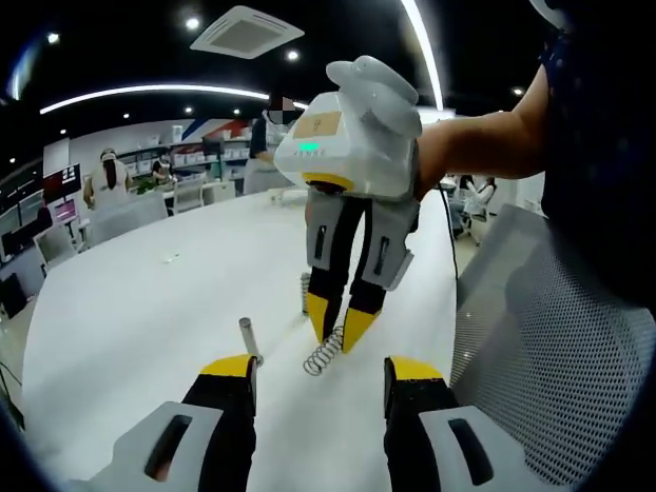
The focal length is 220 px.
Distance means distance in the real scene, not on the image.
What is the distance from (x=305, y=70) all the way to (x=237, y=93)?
1.377m

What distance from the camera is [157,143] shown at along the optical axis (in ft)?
11.821

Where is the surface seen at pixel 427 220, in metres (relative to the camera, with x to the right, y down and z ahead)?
(0.357, -0.093, 0.740)

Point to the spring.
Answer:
[323, 356]

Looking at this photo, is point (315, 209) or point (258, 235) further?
point (258, 235)

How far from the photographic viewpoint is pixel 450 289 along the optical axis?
0.327 m

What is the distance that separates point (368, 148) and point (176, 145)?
5.697m

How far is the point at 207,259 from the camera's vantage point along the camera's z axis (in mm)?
441

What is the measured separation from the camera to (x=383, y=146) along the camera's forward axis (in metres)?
0.098

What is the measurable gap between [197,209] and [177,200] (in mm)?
1963

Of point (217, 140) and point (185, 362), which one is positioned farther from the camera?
point (217, 140)

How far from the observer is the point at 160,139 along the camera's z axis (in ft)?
11.950

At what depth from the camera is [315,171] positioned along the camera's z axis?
0.351ft

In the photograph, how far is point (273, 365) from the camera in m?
0.199

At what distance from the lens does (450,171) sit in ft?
0.587

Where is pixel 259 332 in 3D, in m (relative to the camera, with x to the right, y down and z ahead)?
(-0.082, 0.104, 0.245)

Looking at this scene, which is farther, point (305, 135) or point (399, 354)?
point (399, 354)

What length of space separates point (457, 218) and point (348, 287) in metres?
3.136
